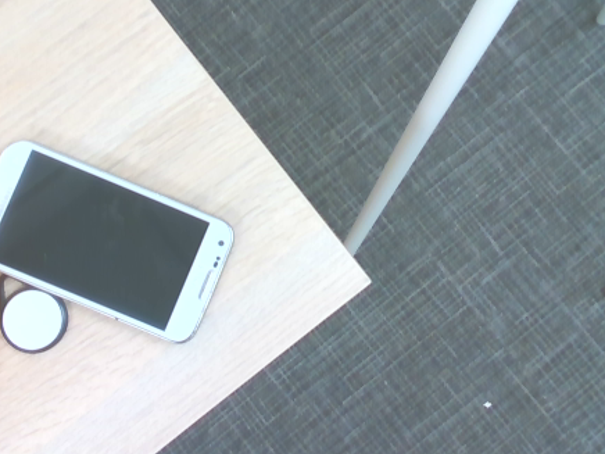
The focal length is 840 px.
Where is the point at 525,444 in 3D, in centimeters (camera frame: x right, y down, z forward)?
(29.6, 29.1, 116.4)

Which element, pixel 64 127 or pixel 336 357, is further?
pixel 336 357

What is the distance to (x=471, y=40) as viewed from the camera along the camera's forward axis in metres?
0.490

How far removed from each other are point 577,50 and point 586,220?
235 millimetres

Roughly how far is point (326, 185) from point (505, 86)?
282mm

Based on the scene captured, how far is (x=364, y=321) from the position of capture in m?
1.162

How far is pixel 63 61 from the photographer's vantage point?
44.4 centimetres

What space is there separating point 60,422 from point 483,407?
825 millimetres

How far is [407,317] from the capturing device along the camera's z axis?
45.86 inches

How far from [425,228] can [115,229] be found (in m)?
0.784

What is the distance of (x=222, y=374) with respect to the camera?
0.443m

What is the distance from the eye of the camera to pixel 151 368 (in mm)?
442

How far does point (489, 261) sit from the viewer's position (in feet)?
3.848

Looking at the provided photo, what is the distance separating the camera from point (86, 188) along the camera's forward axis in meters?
0.434

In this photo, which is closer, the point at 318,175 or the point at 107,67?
the point at 107,67

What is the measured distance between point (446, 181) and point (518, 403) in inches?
12.33

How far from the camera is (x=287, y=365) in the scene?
115.5cm

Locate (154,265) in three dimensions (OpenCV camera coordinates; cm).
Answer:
(-7.7, 2.0, 43.4)

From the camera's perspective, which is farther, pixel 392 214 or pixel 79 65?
pixel 392 214

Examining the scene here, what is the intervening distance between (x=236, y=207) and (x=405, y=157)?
0.836ft

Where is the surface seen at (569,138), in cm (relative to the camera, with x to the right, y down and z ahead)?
(36.6, -12.3, 118.4)
